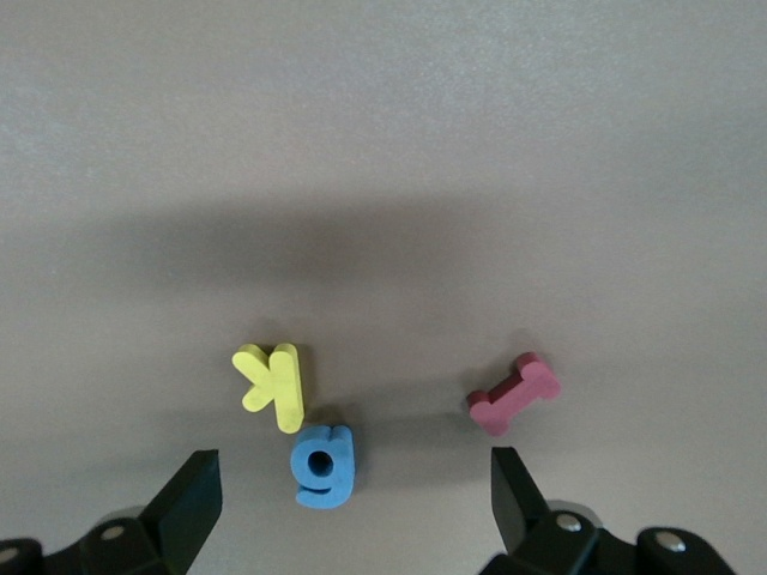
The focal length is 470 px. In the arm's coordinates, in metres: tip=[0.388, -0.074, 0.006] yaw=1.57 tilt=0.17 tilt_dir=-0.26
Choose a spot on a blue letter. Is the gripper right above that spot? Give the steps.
Blue letter: pixel (324, 466)
Where the gripper would land: (358, 436)
Error right in the image ≈ -0.014 m
Error up in the image ≈ -0.013 m
Image right, in the arm's axes = (cos(yaw), sin(yaw)) = (cos(1.57), sin(1.57)) = (0.001, 1.000)
Image up, in the arm's axes = (-sin(yaw), cos(yaw)) = (-1.000, 0.001)
Move = error right × image right + error up × image up = -0.014 × (0.001, 1.000) + (-0.013) × (-1.000, 0.001) = (0.013, -0.014) m
New position = tip + move = (0.388, -0.074) + (0.013, -0.014) = (0.401, -0.088) m
Length of the move = √(0.013² + (-0.014)²) = 0.019 m
Lined up (within 0.02 m)? 0.019 < 0.02, so yes
